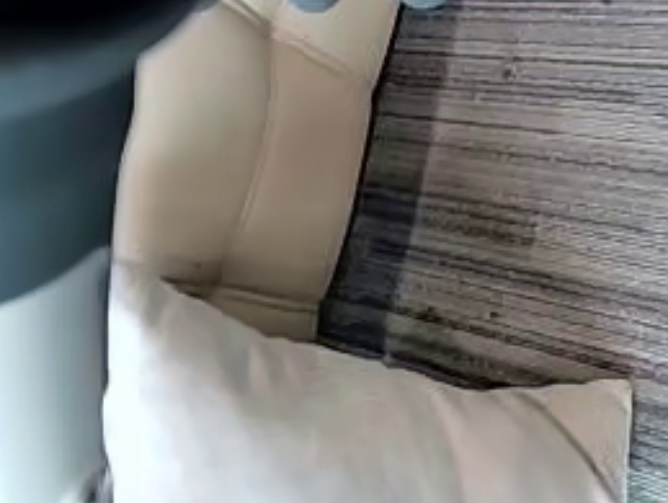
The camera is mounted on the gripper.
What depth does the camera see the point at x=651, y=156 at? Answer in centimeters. 65.9 cm, roughly.
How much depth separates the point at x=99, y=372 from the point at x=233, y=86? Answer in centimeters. by 43.9 cm
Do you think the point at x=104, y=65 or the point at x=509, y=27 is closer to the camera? Going with the point at x=104, y=65.
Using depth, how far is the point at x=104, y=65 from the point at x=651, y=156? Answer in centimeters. About 65.6 cm, straight-line.
